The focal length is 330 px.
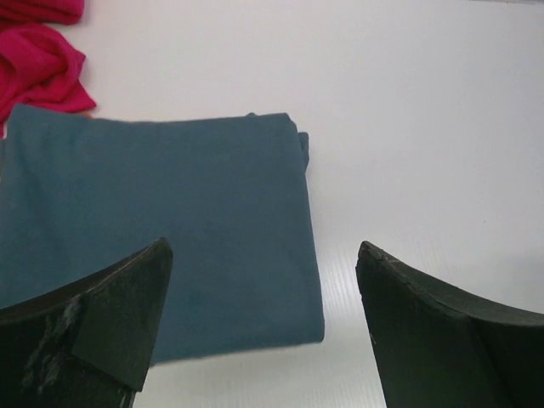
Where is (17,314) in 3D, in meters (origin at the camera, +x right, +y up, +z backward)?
(-0.056, -0.023, -0.072)

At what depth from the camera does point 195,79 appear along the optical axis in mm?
368

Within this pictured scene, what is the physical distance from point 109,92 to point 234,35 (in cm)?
16.2

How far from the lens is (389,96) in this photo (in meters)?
0.408

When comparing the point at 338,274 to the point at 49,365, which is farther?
the point at 338,274

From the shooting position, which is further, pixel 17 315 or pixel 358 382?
pixel 358 382

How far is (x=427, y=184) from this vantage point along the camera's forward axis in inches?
14.65

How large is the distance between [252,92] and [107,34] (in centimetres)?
17.5

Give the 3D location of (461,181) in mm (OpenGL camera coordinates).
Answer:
(216, 31, -382)

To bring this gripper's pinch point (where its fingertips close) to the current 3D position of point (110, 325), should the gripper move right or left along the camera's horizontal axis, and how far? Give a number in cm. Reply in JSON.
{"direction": "left", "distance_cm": 4.4}

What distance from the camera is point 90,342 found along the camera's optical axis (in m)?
0.090

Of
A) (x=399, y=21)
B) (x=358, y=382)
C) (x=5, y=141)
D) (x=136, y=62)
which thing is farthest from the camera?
(x=399, y=21)

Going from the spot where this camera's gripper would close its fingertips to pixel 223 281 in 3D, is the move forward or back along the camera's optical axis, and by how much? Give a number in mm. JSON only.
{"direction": "forward", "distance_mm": 108}

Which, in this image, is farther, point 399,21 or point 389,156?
point 399,21

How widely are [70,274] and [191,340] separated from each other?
4.01 inches

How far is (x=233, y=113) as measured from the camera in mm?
361

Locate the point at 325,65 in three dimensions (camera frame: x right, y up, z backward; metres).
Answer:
(0.064, 0.176, -0.408)

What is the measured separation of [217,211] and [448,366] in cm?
22.5

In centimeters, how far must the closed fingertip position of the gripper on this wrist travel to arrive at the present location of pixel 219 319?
12.3

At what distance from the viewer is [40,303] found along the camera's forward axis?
0.266 ft

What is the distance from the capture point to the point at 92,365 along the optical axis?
0.298ft

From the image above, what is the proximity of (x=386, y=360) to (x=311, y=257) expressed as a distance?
0.166 metres

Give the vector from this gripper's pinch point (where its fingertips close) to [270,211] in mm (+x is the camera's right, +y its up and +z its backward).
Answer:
(3, 16, -135)

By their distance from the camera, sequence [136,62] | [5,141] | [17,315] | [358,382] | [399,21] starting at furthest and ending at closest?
[399,21] > [136,62] > [358,382] > [5,141] > [17,315]

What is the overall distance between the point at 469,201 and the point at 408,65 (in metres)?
0.194

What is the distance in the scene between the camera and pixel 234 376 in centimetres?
27.3

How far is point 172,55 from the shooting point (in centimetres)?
37.4
